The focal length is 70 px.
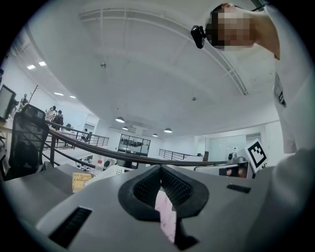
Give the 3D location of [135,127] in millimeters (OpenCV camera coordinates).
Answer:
(-1951, 115, 6465)

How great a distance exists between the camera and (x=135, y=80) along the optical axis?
265.5 centimetres

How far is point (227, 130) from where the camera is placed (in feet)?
8.706

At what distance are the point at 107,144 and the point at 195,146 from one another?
289.72 inches

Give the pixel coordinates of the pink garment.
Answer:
(166, 214)

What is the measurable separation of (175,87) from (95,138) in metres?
5.747

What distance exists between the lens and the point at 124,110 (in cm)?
476.7

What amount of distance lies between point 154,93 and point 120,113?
3.588m

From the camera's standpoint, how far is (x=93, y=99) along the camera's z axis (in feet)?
8.886

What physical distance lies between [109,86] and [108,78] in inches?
19.52

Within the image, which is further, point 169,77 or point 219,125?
point 219,125

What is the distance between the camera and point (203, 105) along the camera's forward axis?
3.176 m

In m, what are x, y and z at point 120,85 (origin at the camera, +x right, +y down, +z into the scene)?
(-1.748, -1.868, 2.939)

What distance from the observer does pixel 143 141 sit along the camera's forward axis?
725.5cm

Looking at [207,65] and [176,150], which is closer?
[207,65]

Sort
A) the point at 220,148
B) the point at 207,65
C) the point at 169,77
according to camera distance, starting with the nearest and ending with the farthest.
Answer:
the point at 207,65 → the point at 169,77 → the point at 220,148

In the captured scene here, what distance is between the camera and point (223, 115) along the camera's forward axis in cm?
294.8

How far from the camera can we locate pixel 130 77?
2.536 meters
